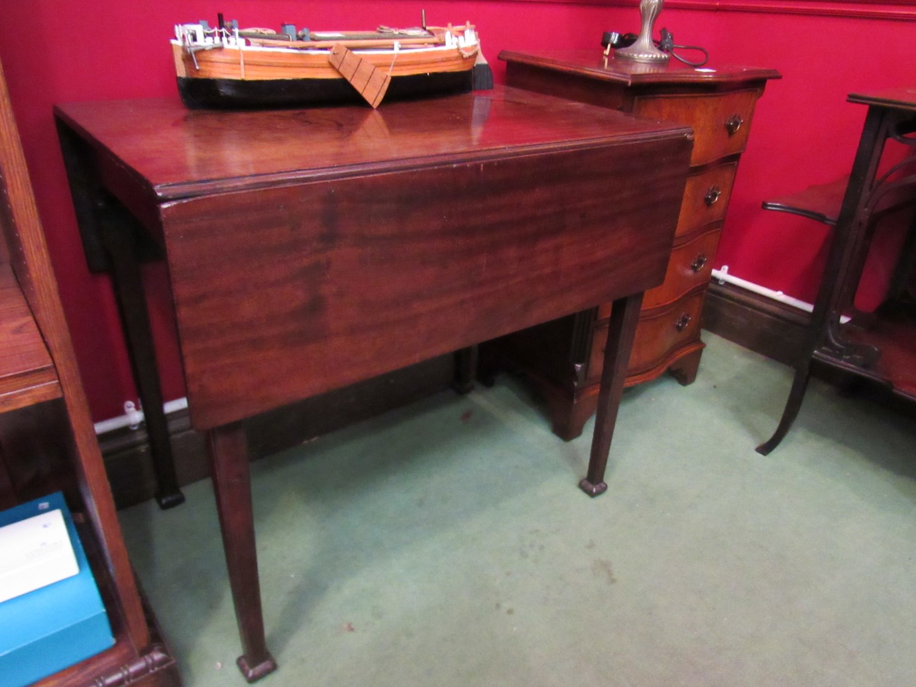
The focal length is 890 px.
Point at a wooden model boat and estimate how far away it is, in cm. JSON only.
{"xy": [323, 64], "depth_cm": 127.1}
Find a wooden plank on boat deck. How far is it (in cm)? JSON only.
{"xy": [361, 74], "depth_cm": 129.4}
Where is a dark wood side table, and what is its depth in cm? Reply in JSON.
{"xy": [695, 236], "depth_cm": 178.1}
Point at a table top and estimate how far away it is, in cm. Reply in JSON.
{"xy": [330, 138], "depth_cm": 113.8}
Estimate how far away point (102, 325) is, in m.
1.47
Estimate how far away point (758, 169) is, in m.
2.12
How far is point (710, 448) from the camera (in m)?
1.82
